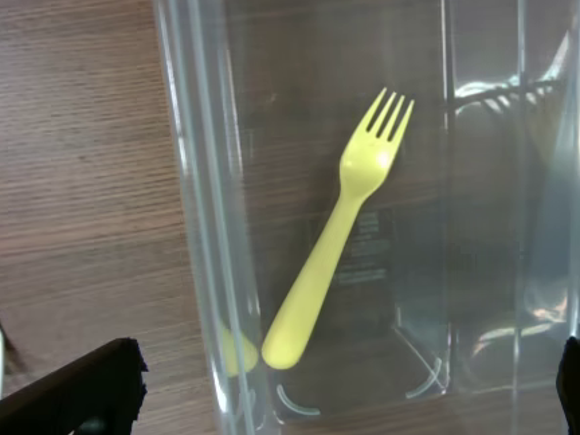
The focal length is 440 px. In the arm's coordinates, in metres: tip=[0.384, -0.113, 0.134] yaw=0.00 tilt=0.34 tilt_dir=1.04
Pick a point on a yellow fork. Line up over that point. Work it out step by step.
Yellow fork: pixel (368, 157)
Spot straight below the gripper: (303, 224)
Error right in the image: about 0.035 m
Error up in the image: about 0.036 m
Image right, in the arm's axes = (cos(yaw), sin(yaw)) = (cos(0.00), sin(0.00)) = (1.000, 0.000)
Image up, in the arm's axes = (-sin(yaw), cos(yaw)) = (0.000, 1.000)
Move = error right * image right + error up * image up = 0.035 * (1.000, 0.000) + 0.036 * (0.000, 1.000) = (0.035, 0.036) m
New position = tip + move = (0.384, -0.113) + (0.035, 0.036) = (0.419, -0.077) m
Distance to move = sqrt(0.035^2 + 0.036^2) = 0.050 m
Lined up before moving (within 0.02 m)? 0.050 >= 0.02, so no
